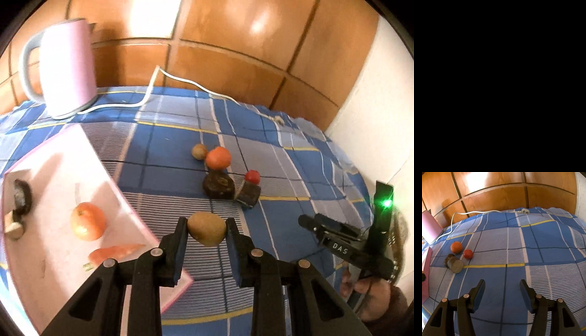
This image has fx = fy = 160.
**The kiwi at x=206, y=229 is how far from the spot at x=267, y=203?**
167 mm

**So how far is the carrot at x=114, y=252 from the spot at x=81, y=226?**
40 mm

**Q: distance between the spot at x=93, y=269 and the spot at x=130, y=130?**
234 mm

**Which one's nearer, the kiwi at x=206, y=229 or the carrot at x=114, y=252?**
The kiwi

**Would you say the spot at x=245, y=90 sits under 1100 mm away from the camera?**
Yes

